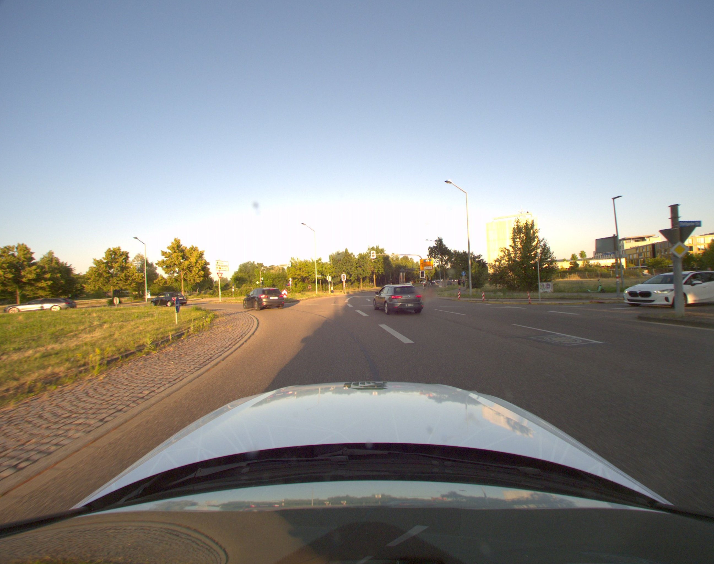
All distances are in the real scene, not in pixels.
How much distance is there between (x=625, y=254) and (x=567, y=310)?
57.6 ft

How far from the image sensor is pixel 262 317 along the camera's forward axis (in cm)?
1317

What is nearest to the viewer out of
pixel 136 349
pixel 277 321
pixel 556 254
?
pixel 136 349

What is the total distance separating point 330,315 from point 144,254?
4561cm

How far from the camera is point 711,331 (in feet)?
22.6

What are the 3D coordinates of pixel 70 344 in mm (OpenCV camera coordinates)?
(-6843, 1494, 6272)

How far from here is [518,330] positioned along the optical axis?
25.4 feet

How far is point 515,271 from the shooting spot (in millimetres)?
28810

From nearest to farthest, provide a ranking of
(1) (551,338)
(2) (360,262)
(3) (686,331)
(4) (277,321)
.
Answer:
1. (1) (551,338)
2. (3) (686,331)
3. (4) (277,321)
4. (2) (360,262)

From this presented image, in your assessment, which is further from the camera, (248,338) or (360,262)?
(360,262)

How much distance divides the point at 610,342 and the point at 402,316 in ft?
22.9

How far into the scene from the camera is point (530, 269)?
2691 cm

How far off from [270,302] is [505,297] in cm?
1734

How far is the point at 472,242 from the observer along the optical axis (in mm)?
24026

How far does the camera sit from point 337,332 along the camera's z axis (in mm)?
8207

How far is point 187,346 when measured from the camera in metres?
6.46

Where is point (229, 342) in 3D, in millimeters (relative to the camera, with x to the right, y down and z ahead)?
(-3404, 1580, 6889)

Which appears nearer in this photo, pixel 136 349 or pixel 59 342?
pixel 136 349

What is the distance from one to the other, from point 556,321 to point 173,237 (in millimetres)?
53240

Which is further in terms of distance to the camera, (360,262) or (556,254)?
(360,262)

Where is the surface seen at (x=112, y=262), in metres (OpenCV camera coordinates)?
(-39.47, -2.84, 42.28)

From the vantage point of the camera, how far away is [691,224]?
8.64 m

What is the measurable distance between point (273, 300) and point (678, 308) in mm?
19708
